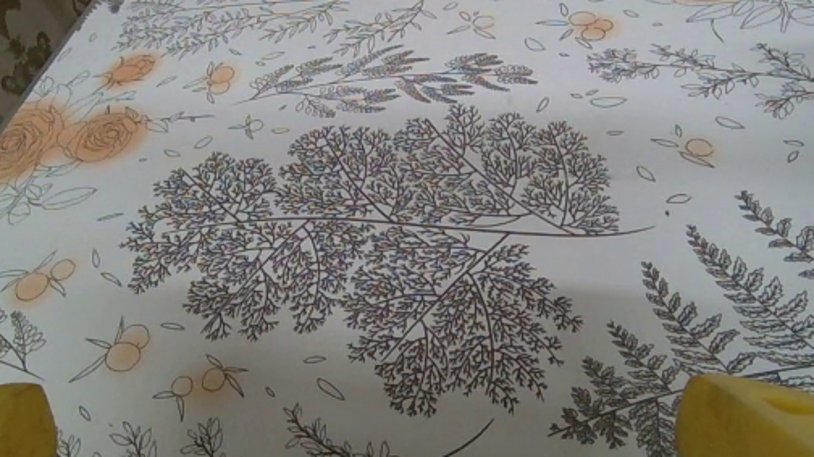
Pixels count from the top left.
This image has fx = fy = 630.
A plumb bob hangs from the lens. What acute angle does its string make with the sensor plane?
54°
